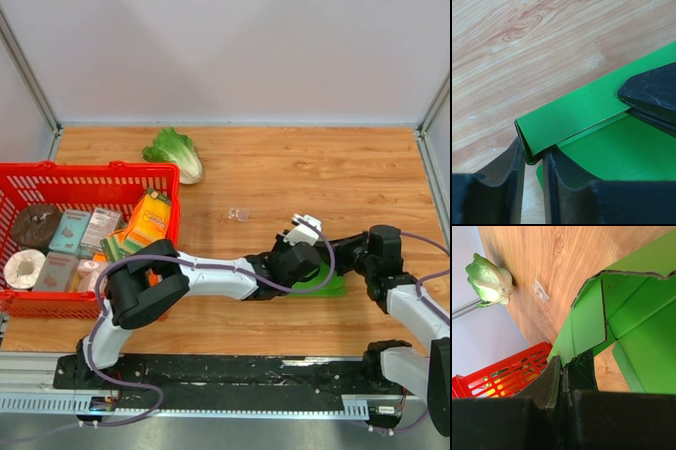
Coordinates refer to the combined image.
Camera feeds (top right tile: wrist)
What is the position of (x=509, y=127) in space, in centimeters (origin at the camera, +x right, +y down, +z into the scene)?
(-5.3, 1.5, 18.9)

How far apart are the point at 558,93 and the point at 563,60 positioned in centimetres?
3.4

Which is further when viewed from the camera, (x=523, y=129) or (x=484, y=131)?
(x=484, y=131)

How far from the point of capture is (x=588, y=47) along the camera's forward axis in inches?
7.83

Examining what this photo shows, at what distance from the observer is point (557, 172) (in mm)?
79

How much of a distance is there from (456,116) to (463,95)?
0.075ft

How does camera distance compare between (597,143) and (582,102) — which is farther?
(597,143)

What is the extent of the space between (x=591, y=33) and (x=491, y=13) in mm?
110

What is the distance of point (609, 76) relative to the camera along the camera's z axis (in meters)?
0.113

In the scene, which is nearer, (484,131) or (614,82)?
(614,82)

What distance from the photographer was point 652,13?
0.661ft

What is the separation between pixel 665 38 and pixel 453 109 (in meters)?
0.215

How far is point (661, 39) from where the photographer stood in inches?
7.76

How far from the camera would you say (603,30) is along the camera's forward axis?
0.201 metres

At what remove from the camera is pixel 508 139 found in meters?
0.187

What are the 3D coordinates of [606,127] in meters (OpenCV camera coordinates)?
(0.035, 0.013, 0.180)

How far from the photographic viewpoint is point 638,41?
198mm
